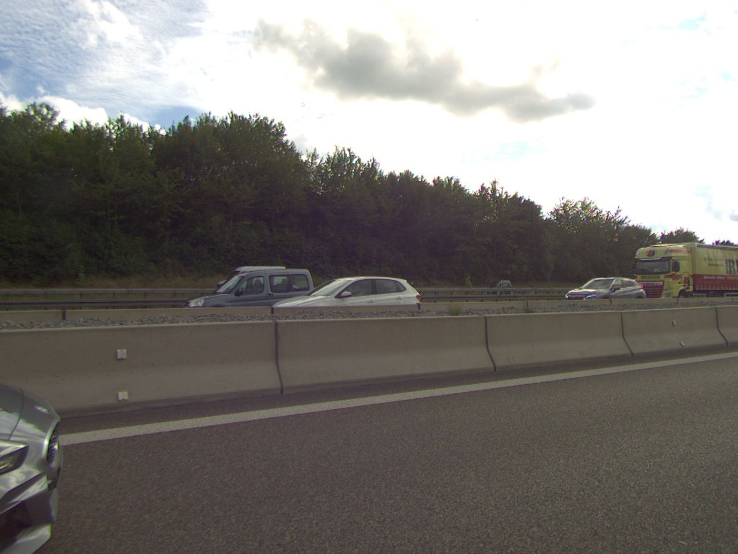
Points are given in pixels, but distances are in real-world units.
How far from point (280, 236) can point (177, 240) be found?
1026cm

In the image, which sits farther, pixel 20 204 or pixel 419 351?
pixel 20 204

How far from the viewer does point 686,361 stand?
913 centimetres

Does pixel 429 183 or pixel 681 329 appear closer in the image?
pixel 681 329

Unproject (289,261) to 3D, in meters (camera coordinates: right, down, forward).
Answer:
(-6.52, -1.19, 43.23)

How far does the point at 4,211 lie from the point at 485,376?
152 feet

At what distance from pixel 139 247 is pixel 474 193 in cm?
4037

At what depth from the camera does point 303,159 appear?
58376mm

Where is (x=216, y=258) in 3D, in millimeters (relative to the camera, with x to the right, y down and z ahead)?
(-14074, -1691, 48520)

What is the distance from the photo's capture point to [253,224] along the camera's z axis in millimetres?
53597

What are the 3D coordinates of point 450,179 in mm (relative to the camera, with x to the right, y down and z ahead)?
(10912, -12590, 72152)

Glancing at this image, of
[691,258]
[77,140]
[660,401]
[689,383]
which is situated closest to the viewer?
[660,401]

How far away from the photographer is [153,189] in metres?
47.8

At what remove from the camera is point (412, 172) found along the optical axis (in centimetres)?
7140

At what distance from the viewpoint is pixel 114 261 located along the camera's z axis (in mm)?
43000

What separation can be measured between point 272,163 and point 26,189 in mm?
22332

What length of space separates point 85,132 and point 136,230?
908 cm

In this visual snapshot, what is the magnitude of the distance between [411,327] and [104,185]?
4211 cm

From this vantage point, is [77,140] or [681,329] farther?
[77,140]

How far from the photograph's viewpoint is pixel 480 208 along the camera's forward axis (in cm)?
6607

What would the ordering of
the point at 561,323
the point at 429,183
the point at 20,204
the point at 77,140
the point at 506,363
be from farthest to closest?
the point at 429,183 > the point at 20,204 > the point at 77,140 > the point at 561,323 > the point at 506,363

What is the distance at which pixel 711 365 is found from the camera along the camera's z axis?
8745 millimetres

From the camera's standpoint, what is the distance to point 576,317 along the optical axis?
964 centimetres
